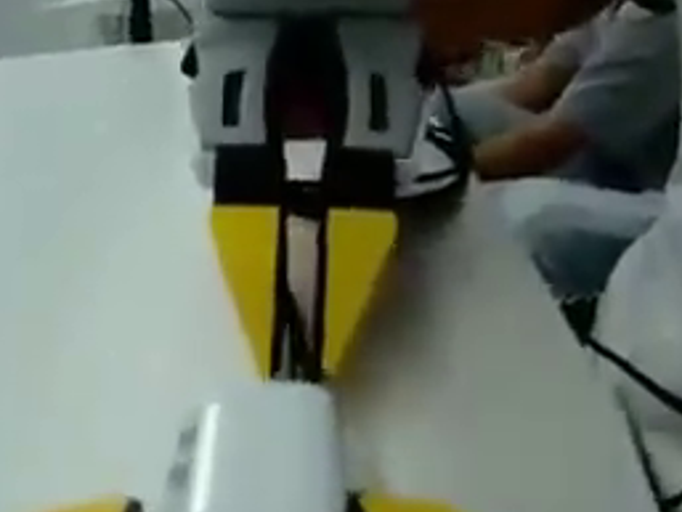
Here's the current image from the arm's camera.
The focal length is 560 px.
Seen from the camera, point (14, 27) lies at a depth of 4171 millimeters.
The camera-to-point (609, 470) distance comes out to 146 millimeters.
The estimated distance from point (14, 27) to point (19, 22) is 75 millimeters.
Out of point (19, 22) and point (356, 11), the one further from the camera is point (19, 22).
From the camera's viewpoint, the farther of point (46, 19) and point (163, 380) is point (46, 19).
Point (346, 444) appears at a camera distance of 155 millimeters.
